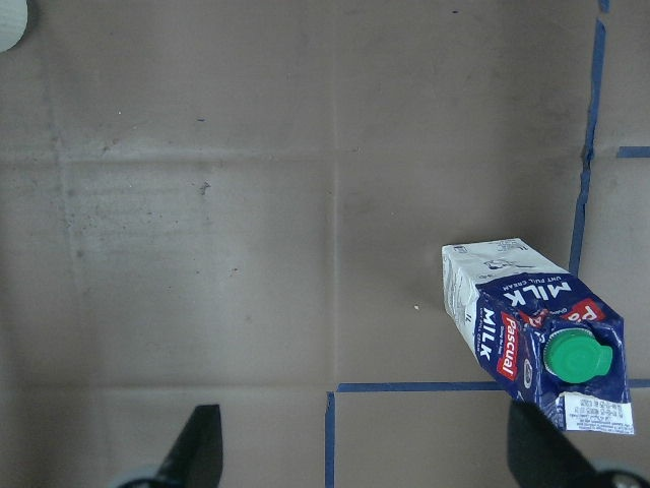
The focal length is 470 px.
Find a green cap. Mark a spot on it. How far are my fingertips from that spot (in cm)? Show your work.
Where the fingertips would meet: pixel (362, 415), depth ≈ 16.0 cm
Green cap: pixel (576, 358), depth ≈ 27.4 cm
Ahead = object depth - fingertip depth = 27.4 - 16.0 = 11.4 cm
Right of the fingertips ≈ 13.3 cm
Down from the fingertips ≈ 0.8 cm
Total distance = sqrt(ahead^2 + right^2 + down^2) = sqrt(11.4^2 + 13.3^2 + 0.8^2) = 17.5 cm
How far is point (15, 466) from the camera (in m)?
0.508
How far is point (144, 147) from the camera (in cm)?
42.4
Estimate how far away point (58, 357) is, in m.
0.476
